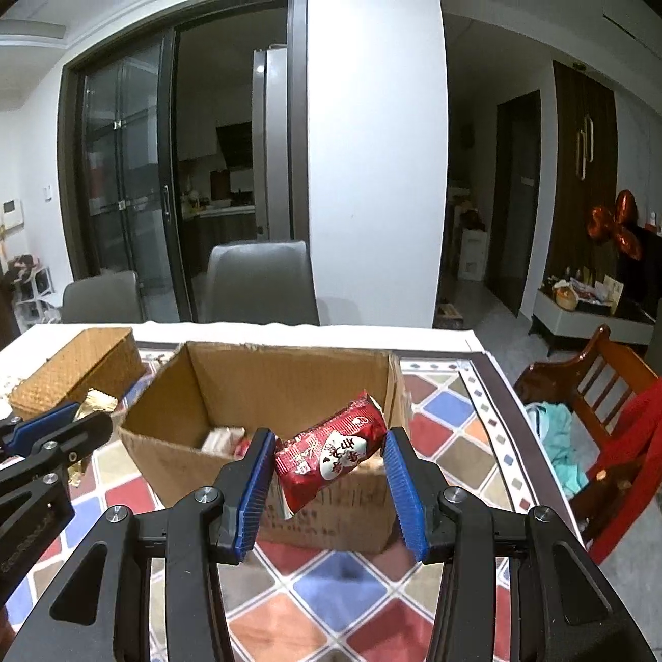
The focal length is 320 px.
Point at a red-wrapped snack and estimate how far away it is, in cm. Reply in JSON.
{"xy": [329, 449], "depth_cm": 11.5}
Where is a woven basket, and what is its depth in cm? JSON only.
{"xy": [102, 359], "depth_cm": 41.8}
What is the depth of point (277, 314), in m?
1.069
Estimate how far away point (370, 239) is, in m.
1.313
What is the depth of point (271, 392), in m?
0.349
